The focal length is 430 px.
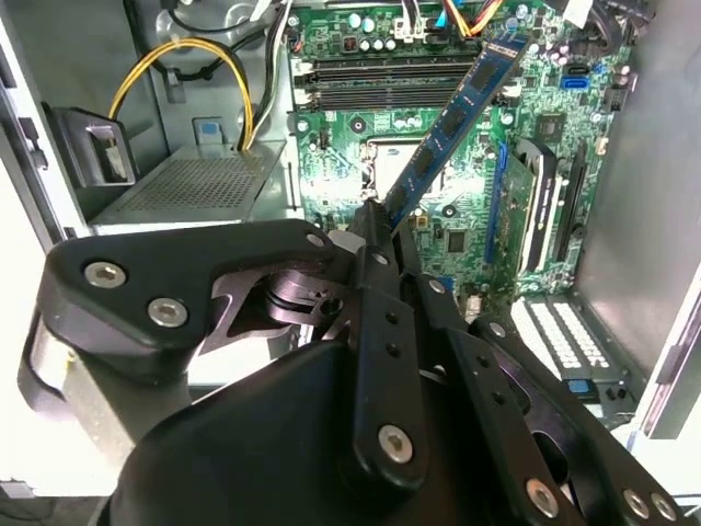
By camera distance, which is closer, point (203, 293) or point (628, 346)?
point (203, 293)

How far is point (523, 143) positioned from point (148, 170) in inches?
10.62

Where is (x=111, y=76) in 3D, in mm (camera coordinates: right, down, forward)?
(-152, -117, 273)

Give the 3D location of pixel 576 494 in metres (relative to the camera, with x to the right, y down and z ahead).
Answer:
(0.046, 0.047, 0.086)

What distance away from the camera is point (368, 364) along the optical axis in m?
0.077

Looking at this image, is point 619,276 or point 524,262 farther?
point 619,276

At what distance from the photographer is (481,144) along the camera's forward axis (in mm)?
339

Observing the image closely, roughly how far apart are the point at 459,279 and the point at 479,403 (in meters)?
0.333

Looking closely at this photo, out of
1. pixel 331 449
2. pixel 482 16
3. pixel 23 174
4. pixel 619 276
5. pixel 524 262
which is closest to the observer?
pixel 331 449

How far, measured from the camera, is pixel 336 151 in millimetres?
345

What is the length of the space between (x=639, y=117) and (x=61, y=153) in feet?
1.166

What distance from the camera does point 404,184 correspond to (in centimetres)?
15.6

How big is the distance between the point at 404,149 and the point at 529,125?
97 millimetres

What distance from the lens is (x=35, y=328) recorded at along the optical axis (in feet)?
0.238

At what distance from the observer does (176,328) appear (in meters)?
0.069

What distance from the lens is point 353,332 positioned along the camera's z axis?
0.088 metres

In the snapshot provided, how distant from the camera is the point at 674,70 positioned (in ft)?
0.873

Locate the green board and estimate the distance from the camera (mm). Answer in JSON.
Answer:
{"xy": [351, 166], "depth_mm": 351}
